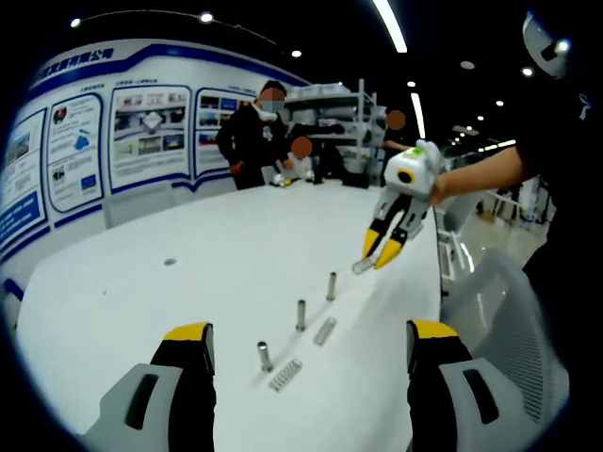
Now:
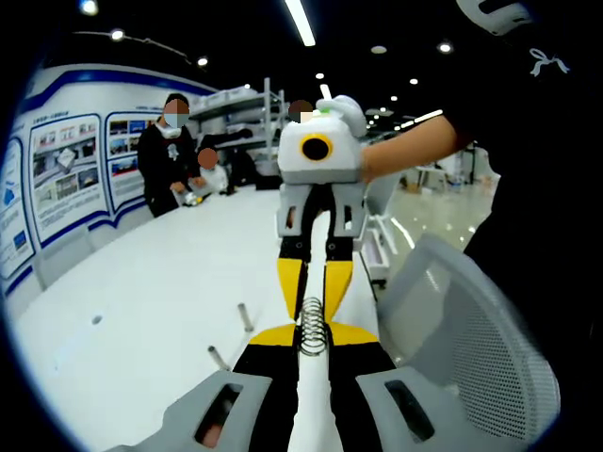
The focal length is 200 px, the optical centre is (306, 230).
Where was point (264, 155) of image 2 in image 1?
[352, 153]
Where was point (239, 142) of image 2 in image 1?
[330, 136]
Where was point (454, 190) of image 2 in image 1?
[525, 227]
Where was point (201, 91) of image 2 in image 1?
[292, 81]
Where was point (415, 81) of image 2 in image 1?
[501, 103]
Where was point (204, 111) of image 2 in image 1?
[297, 101]
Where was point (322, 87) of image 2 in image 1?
[413, 95]
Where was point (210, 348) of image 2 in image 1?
[299, 303]
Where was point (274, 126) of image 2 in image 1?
[366, 127]
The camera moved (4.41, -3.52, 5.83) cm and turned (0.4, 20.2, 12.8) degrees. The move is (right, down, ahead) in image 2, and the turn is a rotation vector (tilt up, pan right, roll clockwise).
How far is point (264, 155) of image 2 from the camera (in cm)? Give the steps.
Match in image 1: (352, 153)
Lens distortion: too large to triangulate
Depth: about 235.0 cm
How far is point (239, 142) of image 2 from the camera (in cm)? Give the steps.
Match in image 1: (330, 136)
Lens distortion: too large to triangulate
Depth: about 210.1 cm
